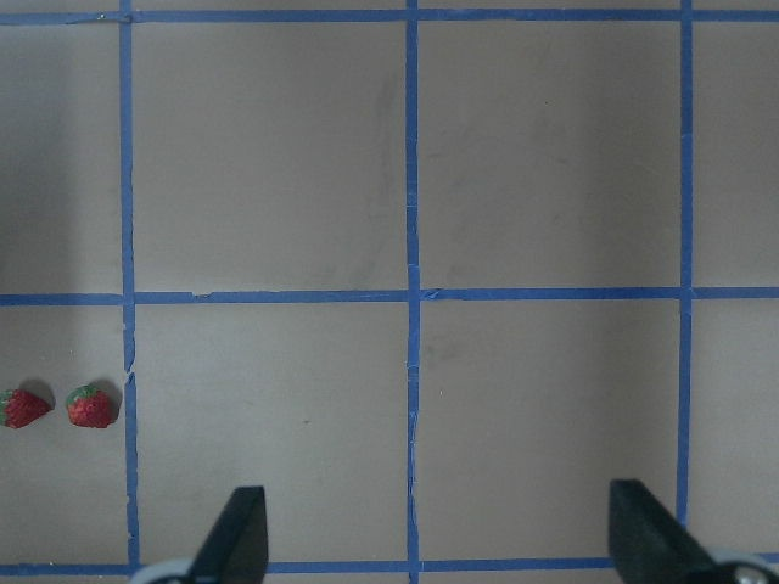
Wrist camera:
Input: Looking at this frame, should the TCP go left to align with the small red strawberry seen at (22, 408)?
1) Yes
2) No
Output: 1) Yes
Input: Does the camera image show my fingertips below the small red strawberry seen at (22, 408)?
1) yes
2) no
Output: 1) yes
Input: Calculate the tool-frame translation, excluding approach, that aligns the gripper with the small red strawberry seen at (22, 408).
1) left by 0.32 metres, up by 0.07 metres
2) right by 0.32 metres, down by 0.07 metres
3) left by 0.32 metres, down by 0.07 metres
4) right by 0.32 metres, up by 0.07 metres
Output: 3) left by 0.32 metres, down by 0.07 metres
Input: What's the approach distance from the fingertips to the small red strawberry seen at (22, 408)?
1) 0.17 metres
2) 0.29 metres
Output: 2) 0.29 metres
